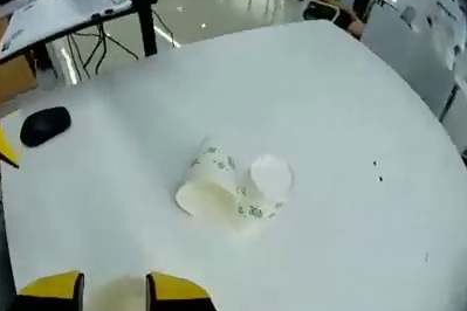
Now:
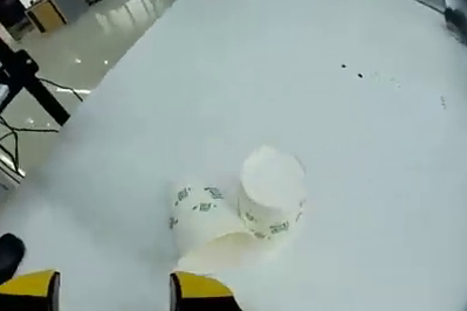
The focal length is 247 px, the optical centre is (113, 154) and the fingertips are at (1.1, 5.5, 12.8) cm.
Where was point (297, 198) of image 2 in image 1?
[277, 199]
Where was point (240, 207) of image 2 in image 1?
[241, 182]
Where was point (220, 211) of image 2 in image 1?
[228, 175]
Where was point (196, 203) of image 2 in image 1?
[217, 160]
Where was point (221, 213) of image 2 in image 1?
[228, 177]
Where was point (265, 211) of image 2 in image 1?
[254, 192]
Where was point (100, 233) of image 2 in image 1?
[136, 144]
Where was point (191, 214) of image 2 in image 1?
[210, 164]
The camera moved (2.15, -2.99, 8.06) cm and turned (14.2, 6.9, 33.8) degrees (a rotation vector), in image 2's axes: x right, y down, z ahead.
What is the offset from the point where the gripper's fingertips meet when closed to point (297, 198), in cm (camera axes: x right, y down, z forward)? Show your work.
Same point in image 1: (277, 199)
Lens distortion: too large to triangulate
Depth ≈ 14.0 cm
Right of the camera ≈ 13.4 cm
Down from the camera ≈ 3.1 cm
From the fingertips = (right, down, depth) - fingertips = (13.4, 3.1, 14.0) - (1.1, 5.5, 12.8) = (12.3, -2.4, 1.2) cm
Between the fingers? no
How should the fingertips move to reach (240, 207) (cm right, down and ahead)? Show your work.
Same point in image 1: (241, 182)
Lens distortion: too large to triangulate
Depth ≈ 18.2 cm
Right of the camera ≈ 10.5 cm
Down from the camera ≈ 4.4 cm
From the fingertips = (right, down, depth) - fingertips = (10.5, 4.4, 18.2) - (1.1, 5.5, 12.8) = (9.4, -1.1, 5.4) cm
Between the fingers? no
